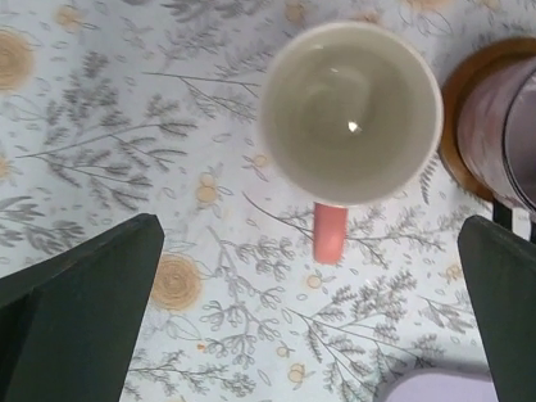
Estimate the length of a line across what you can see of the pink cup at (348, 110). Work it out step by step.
True size ≈ 7.9 cm
Opposite edges: (311, 30), (388, 196)
Size in the image = sqrt((388 - 311)^2 + (196 - 30)^2) = 183 px
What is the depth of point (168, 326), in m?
0.339
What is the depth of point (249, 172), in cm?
32.8
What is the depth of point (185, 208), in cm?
33.0
